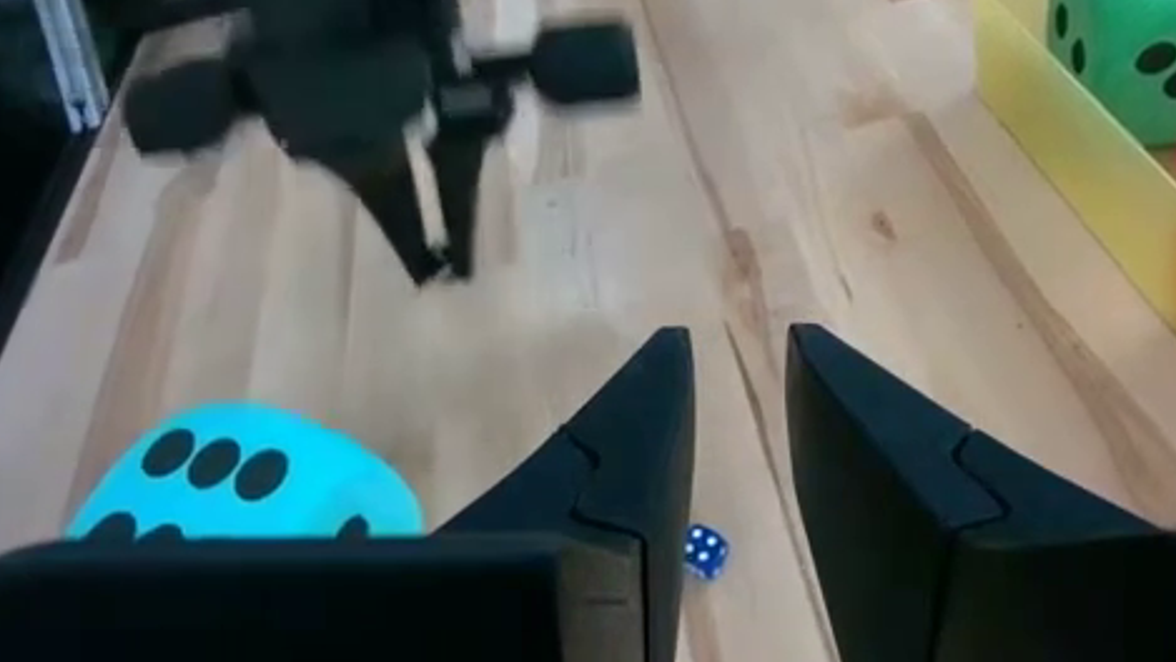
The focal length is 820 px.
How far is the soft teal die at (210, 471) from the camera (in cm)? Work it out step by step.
Physical size ≈ 8.7 cm
Endpoints: (108, 473), (391, 470)
Apparent size = √((391 - 108)² + (473 - 470)²) = 283 px
Distance = focal length · physical size / apparent size = 820 · 8.7 / 283 = 25.2 cm
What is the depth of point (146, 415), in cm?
37.5
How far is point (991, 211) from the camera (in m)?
0.377
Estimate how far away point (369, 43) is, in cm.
23.9
